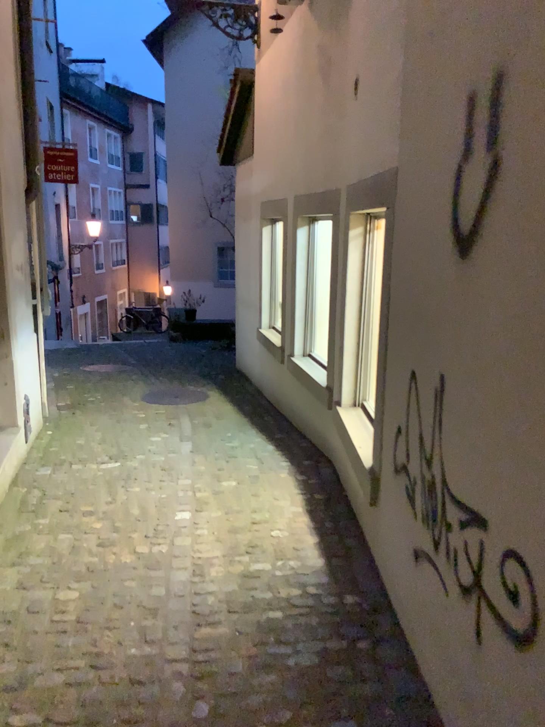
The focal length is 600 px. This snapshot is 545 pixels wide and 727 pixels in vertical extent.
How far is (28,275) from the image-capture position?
14.7 ft

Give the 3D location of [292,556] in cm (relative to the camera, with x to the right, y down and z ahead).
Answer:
(10, 91, 272)

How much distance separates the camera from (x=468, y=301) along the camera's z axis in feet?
5.05

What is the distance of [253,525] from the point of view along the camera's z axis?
306 centimetres

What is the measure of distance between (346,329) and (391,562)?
1.78 metres

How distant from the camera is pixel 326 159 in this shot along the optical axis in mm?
3859

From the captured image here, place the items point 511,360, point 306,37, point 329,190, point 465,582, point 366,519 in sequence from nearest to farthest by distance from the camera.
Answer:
point 511,360
point 465,582
point 366,519
point 329,190
point 306,37

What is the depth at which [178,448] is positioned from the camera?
4355 millimetres

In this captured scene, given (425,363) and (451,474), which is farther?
(425,363)

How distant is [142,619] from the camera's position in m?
2.24

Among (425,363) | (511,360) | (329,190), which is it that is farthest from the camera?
(329,190)

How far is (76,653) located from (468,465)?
1.47 meters

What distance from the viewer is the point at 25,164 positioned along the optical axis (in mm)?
4355

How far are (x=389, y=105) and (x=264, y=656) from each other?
2144mm

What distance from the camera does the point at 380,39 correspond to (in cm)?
256

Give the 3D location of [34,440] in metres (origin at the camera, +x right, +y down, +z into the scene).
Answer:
(-1.75, 0.62, 4.42)

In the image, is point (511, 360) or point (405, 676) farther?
point (405, 676)

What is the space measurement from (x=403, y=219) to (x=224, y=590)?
162cm

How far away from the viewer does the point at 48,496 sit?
11.2ft

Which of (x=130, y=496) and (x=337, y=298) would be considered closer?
(x=130, y=496)

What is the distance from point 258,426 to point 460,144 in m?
3.57

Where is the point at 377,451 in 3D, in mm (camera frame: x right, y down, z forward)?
(470, 425, 2652)

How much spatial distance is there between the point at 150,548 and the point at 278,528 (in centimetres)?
64
